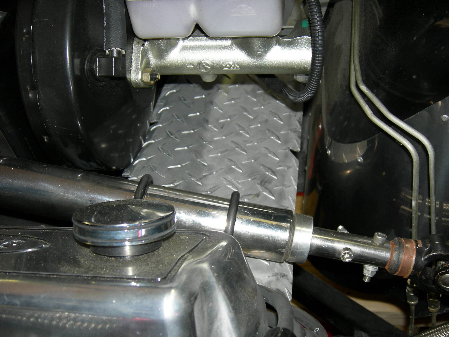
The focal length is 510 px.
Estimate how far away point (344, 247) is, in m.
0.41
